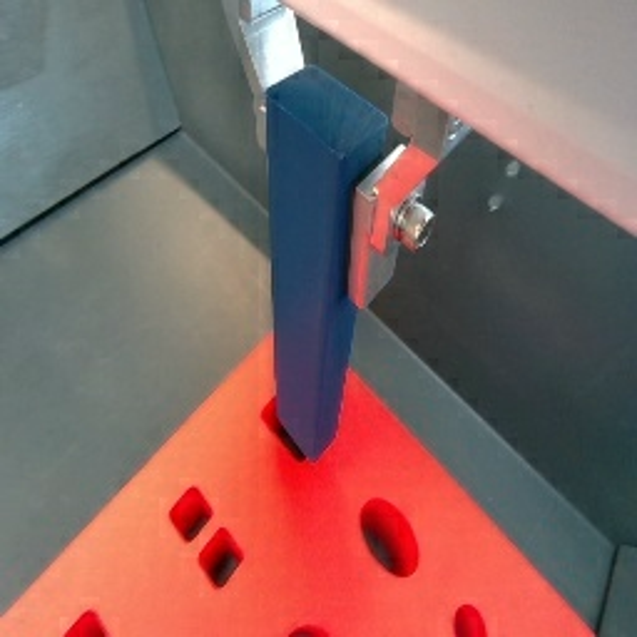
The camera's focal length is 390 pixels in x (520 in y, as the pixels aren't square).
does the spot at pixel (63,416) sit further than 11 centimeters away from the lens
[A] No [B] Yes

[B]

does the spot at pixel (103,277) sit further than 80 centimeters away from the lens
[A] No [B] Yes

[A]

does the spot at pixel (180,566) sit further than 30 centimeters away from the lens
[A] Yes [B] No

[B]

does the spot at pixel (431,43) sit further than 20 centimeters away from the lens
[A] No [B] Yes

[A]

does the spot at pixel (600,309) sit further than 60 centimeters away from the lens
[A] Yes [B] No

[B]

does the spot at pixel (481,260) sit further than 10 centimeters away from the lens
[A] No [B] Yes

[B]

